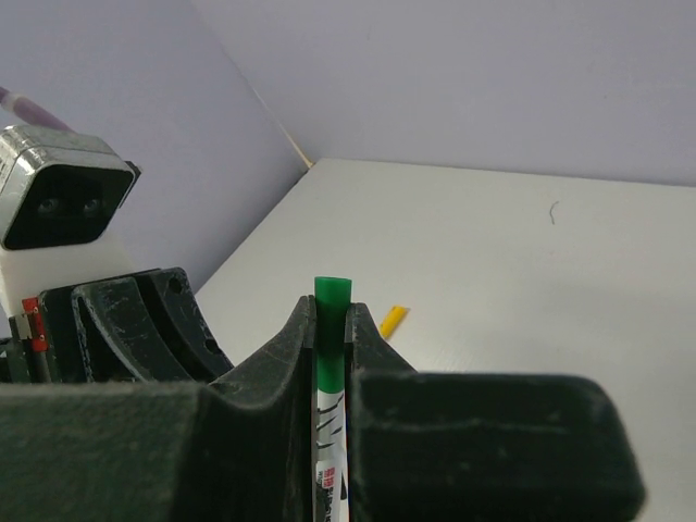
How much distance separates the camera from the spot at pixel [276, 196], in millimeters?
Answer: 860 mm
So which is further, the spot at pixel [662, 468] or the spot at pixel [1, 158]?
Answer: the spot at pixel [662, 468]
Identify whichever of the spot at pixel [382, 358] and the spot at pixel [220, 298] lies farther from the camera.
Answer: the spot at pixel [220, 298]
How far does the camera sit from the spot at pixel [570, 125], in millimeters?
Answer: 447 mm
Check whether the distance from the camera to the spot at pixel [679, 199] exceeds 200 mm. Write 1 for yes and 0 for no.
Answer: 1
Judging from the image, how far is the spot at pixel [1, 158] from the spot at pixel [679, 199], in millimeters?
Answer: 507 mm
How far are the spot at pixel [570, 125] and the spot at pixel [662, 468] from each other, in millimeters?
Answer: 325 mm
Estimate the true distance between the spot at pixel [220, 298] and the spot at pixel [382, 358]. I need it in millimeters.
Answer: 624 mm
